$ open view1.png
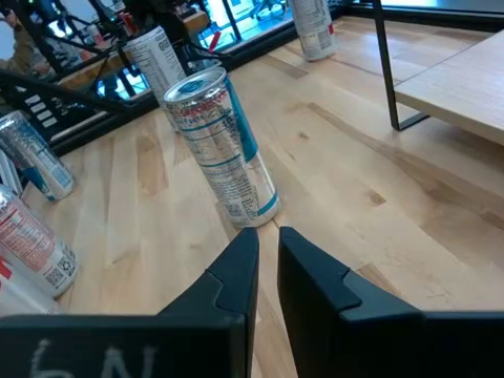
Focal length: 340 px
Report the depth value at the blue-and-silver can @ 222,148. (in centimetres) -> about 26 centimetres
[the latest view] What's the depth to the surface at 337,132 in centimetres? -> about 35 centimetres
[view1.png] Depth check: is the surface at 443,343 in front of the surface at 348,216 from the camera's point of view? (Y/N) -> Y
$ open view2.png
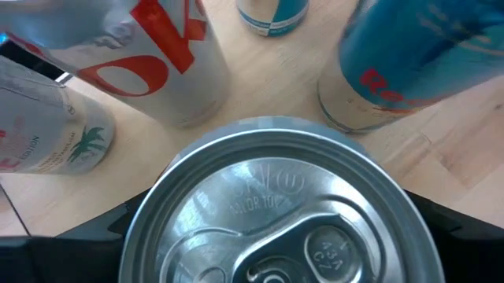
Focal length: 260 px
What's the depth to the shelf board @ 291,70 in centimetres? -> about 18 centimetres
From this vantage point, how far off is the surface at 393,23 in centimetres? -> about 7 centimetres
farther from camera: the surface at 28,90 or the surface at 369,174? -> the surface at 28,90
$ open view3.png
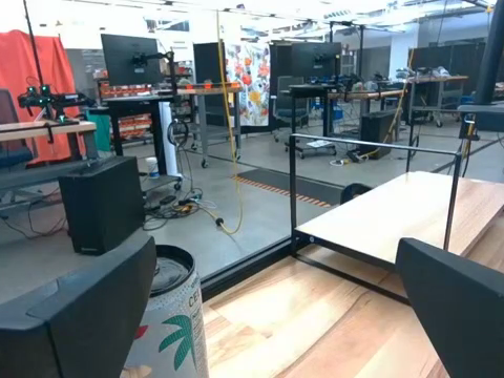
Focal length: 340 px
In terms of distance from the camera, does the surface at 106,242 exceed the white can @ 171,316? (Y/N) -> Y
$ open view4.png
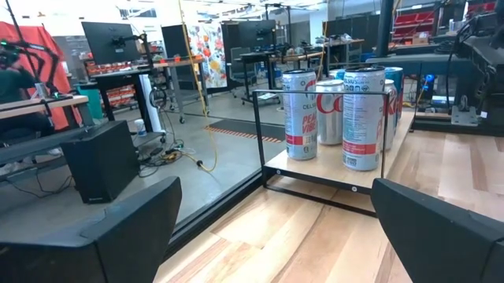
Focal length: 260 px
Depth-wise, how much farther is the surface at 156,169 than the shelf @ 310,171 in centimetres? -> about 184 centimetres
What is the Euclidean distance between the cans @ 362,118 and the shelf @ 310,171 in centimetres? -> about 12 centimetres
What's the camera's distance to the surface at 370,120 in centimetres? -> about 38 centimetres
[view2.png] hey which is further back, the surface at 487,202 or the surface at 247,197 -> the surface at 487,202
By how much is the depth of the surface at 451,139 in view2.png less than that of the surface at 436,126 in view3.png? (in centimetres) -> 478 centimetres
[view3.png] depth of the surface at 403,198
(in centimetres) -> about 60 centimetres
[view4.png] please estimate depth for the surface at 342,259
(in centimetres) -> about 30 centimetres
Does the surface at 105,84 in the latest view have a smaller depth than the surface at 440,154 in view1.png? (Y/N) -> N
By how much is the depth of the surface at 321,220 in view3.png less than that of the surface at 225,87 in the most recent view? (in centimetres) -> 432 centimetres
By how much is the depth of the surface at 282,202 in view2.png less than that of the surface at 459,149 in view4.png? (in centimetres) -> 47 centimetres
